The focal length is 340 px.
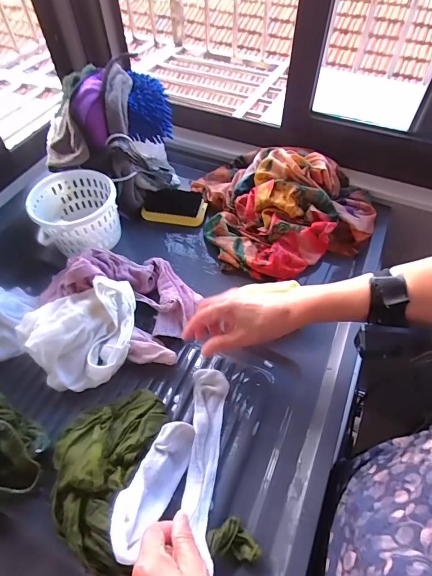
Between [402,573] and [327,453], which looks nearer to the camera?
[402,573]

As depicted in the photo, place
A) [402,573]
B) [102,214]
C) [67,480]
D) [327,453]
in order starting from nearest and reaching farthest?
[402,573], [67,480], [327,453], [102,214]

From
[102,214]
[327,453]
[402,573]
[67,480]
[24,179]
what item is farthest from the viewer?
[24,179]

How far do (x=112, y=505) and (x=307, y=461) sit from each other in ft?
0.76

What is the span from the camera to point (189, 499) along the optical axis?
0.38 meters

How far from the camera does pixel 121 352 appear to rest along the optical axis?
0.47m

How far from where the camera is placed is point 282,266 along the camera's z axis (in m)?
0.54

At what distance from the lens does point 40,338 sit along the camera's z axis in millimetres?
446

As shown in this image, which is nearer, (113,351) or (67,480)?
(67,480)

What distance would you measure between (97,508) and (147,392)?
0.454ft

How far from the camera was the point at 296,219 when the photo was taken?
566 mm

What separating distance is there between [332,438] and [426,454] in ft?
0.50

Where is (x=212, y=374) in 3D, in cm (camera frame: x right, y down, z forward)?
(-0.5, 11.7, 46.5)

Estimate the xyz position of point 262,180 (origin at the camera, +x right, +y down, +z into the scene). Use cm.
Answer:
(8.2, -19.1, 61.1)

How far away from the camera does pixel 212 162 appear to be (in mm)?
747

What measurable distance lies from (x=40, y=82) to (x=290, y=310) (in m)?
1.27

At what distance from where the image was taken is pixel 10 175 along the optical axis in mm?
641

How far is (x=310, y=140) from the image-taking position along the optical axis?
26.43 inches

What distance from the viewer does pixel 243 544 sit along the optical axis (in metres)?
0.36

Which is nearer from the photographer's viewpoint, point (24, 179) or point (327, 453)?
point (327, 453)

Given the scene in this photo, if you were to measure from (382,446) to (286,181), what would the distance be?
0.41m

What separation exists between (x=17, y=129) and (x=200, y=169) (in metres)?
0.87

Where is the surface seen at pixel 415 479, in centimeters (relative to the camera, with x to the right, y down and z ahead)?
(17.0, 16.2, 29.2)
